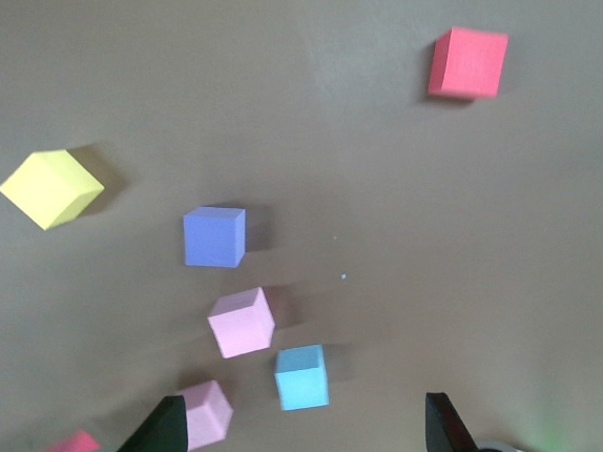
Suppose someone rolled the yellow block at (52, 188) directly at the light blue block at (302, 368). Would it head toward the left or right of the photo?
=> Right
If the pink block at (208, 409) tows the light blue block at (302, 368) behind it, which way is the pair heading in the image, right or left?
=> Left
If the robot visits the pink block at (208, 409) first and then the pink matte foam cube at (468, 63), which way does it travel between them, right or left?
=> Right
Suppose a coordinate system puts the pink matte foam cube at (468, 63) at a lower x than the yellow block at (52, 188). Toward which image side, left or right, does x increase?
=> Left
